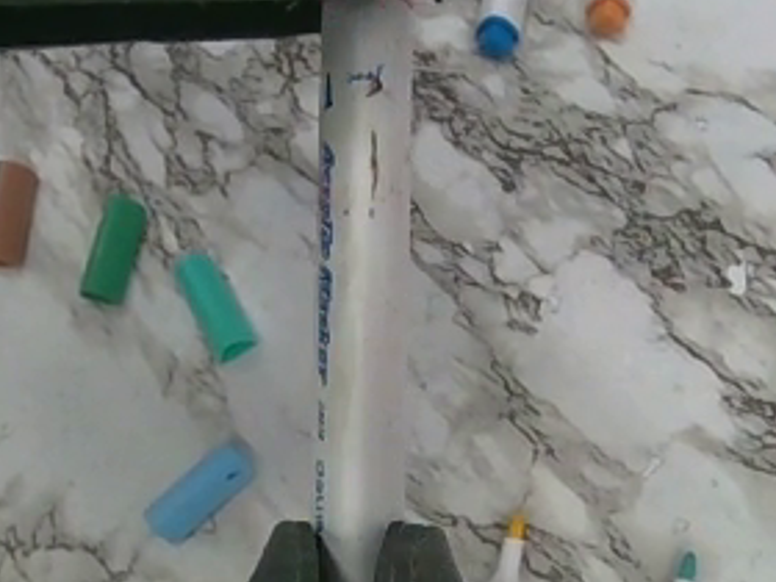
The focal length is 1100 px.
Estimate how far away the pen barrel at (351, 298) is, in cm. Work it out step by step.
Real span: about 1.1 cm
Endpoints: (319, 298), (405, 299)
Apparent span = sqrt((405 - 319)^2 + (299 - 298)^2) = 86 px
Depth = focal length * real span / apparent span = 1100 * 1.1 / 86 = 14.1 cm
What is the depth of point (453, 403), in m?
0.300
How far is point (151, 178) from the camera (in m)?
0.324
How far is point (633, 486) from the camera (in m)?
0.290
